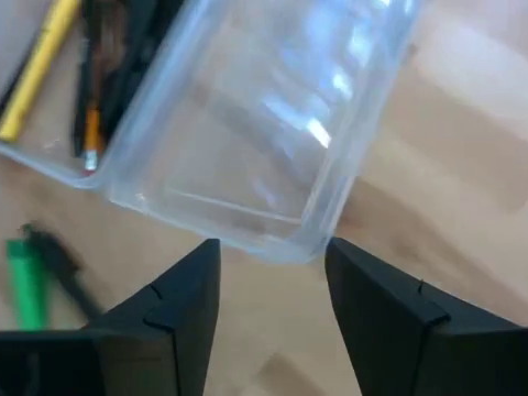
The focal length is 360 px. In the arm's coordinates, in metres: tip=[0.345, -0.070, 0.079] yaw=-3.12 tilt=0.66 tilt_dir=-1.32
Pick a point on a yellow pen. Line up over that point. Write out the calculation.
Yellow pen: pixel (14, 114)
Going straight down, the gripper lands at: (295, 277)
Error right in the picture ≈ -0.175 m
Error up in the picture ≈ 0.100 m
Picture right, in the arm's axes = (cos(yaw), sin(yaw)) = (cos(-3.12), sin(-3.12)) = (-1.000, -0.022)
Picture up, in the arm's axes = (-sin(yaw), cos(yaw)) = (0.022, -1.000)
Move = error right * picture right + error up * picture up = -0.175 * (-1.000, -0.022) + 0.100 * (0.022, -1.000) = (0.177, -0.096) m
Goal = tip + move = (0.345, -0.070) + (0.177, -0.096) = (0.522, -0.166) m
Distance to move = sqrt(0.177^2 + (-0.096)^2) = 0.201 m
Lined up before moving (within 0.02 m)? 0.201 >= 0.02, so no
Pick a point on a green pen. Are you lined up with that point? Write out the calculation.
Green pen: pixel (26, 274)
Going straight down, the gripper lands at: (295, 277)
Error right in the picture ≈ -0.149 m
Error up in the picture ≈ 0.000 m
Picture right, in the arm's axes = (cos(yaw), sin(yaw)) = (cos(-3.12), sin(-3.12)) = (-1.000, -0.022)
Picture up, in the arm's axes = (-sin(yaw), cos(yaw)) = (0.022, -1.000)
Move = error right * picture right + error up * picture up = -0.149 * (-1.000, -0.022) + 0.000 * (0.022, -1.000) = (0.149, 0.003) m
Goal = tip + move = (0.345, -0.070) + (0.149, 0.003) = (0.494, -0.067) m
Distance to move = sqrt(0.149^2 + 0.003^2) = 0.149 m
Lined up (within 0.02 m)? 0.149 >= 0.02, so no
